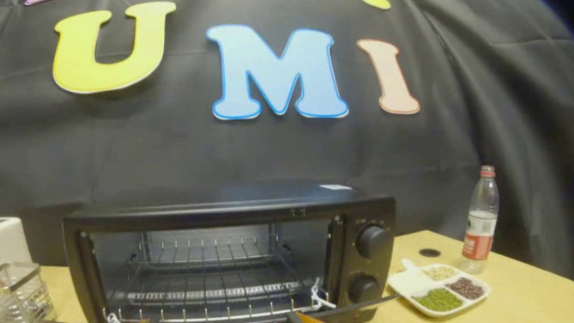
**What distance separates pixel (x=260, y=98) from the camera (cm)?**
67.5 centimetres.

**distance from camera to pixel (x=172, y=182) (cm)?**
57.5 centimetres.

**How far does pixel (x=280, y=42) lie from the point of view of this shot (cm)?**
72.8 centimetres.

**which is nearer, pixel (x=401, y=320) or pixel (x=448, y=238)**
Pixel (x=401, y=320).

